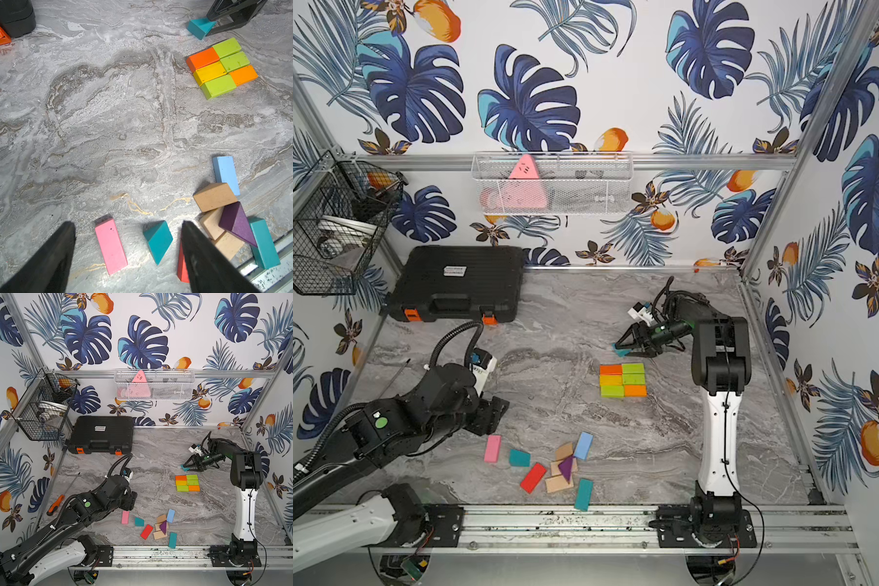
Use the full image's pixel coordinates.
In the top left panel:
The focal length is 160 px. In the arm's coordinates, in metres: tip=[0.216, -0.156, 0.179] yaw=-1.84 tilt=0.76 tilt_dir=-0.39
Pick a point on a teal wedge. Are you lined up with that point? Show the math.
Teal wedge: at (200, 27)
Where the gripper would land if it went straight down: (117, 205)
Gap right in the image ≈ 0.162 m
Gap up in the image ≈ 0.318 m
Image right, in the arm's axes = (cos(yaw), sin(yaw)) = (cos(-1.84), sin(-1.84)) = (-0.266, -0.964)
Image up, in the arm's axes = (-sin(yaw), cos(yaw)) = (0.964, -0.266)
Move = gap right × image right + gap up × image up = 0.162 × (-0.266, -0.964) + 0.318 × (0.964, -0.266) = (0.263, -0.241) m
Goal = tip + move = (0.216, -0.156) + (0.263, -0.241) = (0.479, -0.397) m
Distance to move = √(0.263² + (-0.241)²) = 0.357 m
Lined up (within 0.02 m)? 0.357 ≥ 0.02, so no
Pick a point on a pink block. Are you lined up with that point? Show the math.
Pink block: at (110, 246)
Where the gripper would land if it went straight down: (117, 205)
Gap right in the image ≈ -0.008 m
Gap up in the image ≈ -0.049 m
Image right, in the arm's axes = (cos(yaw), sin(yaw)) = (cos(-1.84), sin(-1.84)) = (-0.266, -0.964)
Image up, in the arm's axes = (-sin(yaw), cos(yaw)) = (0.964, -0.266)
Move = gap right × image right + gap up × image up = -0.008 × (-0.266, -0.964) + (-0.049) × (0.964, -0.266) = (-0.045, 0.021) m
Goal = tip + move = (0.216, -0.156) + (-0.045, 0.021) = (0.171, -0.135) m
Distance to move = √((-0.045)² + 0.021²) = 0.050 m
Lined up (within 0.02 m)? 0.050 ≥ 0.02, so no
